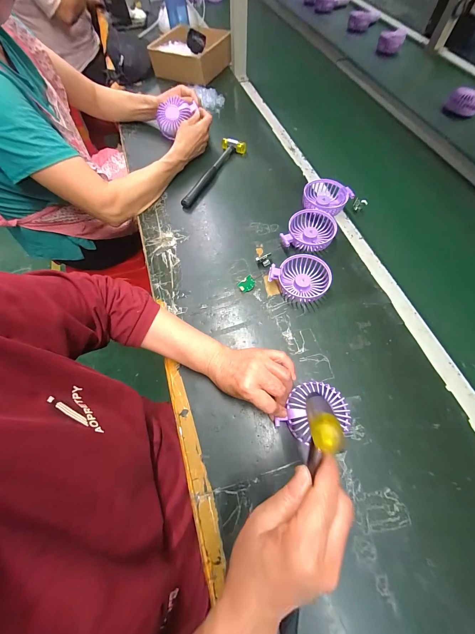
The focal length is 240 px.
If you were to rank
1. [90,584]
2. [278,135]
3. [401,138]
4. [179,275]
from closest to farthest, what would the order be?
[90,584]
[179,275]
[278,135]
[401,138]

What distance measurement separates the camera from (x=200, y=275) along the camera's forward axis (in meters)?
0.484

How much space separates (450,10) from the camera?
32.85 inches

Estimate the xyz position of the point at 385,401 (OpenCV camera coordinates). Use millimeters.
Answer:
(220, 126, 363)

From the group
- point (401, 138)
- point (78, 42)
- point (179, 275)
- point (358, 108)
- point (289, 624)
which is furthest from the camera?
point (78, 42)

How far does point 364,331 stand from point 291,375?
0.552 feet

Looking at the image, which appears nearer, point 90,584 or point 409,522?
point 90,584

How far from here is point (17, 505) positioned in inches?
6.48

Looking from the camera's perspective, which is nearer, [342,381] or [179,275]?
[342,381]

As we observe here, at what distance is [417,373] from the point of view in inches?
14.83

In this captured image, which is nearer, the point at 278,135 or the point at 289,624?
the point at 289,624

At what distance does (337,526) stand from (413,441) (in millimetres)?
230

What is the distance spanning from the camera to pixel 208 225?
0.537m

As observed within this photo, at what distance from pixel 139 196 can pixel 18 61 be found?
35.3 cm

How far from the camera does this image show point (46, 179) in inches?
18.39

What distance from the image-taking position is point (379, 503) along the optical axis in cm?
31.4

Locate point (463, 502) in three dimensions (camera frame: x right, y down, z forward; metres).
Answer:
(0.285, 0.235, 0.310)

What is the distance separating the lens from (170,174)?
1.868ft

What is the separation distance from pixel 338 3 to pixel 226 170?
130.1 cm

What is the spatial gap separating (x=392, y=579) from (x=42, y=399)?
430mm

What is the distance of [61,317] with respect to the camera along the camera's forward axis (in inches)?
10.79

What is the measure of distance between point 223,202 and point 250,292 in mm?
251

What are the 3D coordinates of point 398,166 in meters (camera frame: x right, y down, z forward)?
(0.503, -0.469, 0.765)
